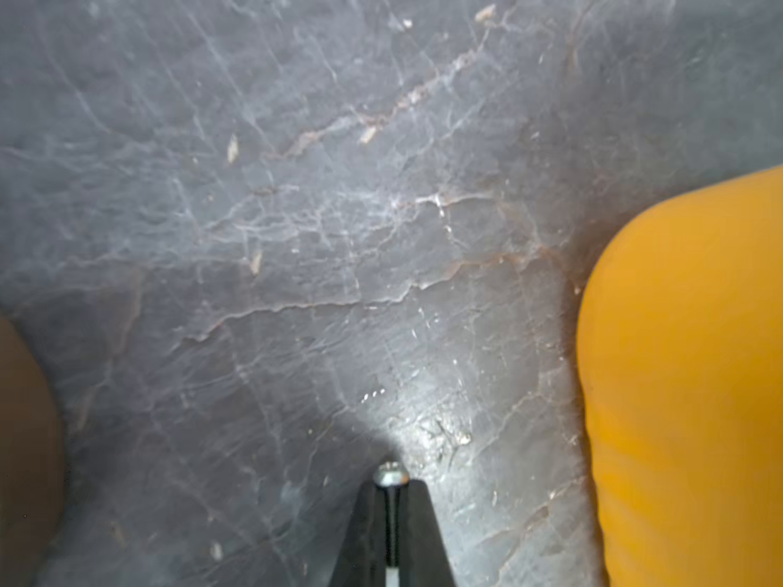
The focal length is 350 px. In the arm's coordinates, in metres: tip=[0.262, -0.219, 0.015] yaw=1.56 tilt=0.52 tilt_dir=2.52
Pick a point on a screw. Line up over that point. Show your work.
Screw: pixel (391, 475)
Spot straight below the gripper: (386, 506)
Offset right in the image ≈ 0.002 m
Offset up in the image ≈ 0.008 m
Image right, in the arm's axes = (cos(yaw), sin(yaw)) = (cos(1.56), sin(1.56)) = (0.011, 1.000)
Image up, in the arm's axes = (-sin(yaw), cos(yaw)) = (-1.000, 0.011)
Move = offset right * image right + offset up * image up = 0.002 * (0.011, 1.000) + 0.008 * (-1.000, 0.011) = (-0.008, 0.002) m
New position = tip + move = (0.262, -0.219) + (-0.008, 0.002) = (0.254, -0.217) m
Length of the move = sqrt((-0.008)^2 + 0.002^2) = 0.008 m
Lined up already (within 0.02 m)? 0.008 < 0.02, so yes
